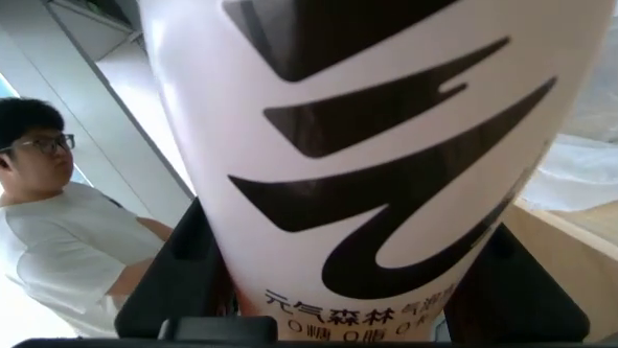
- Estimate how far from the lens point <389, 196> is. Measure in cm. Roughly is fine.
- 5 centimetres
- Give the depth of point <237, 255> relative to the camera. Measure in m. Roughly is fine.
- 0.07 metres
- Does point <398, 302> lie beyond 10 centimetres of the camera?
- no
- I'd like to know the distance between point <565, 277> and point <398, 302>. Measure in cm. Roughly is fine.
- 126 centimetres
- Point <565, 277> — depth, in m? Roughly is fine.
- 1.04 metres
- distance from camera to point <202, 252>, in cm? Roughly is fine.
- 8 centimetres
